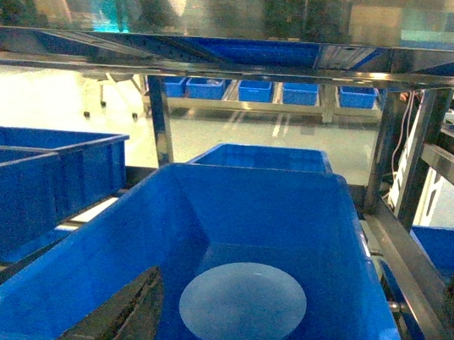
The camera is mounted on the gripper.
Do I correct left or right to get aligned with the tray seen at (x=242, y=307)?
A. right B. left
B
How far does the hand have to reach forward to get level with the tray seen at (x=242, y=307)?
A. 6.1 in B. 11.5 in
B
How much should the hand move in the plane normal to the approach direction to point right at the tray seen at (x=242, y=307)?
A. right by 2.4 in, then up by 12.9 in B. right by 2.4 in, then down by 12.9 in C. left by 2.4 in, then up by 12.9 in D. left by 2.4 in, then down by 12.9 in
D
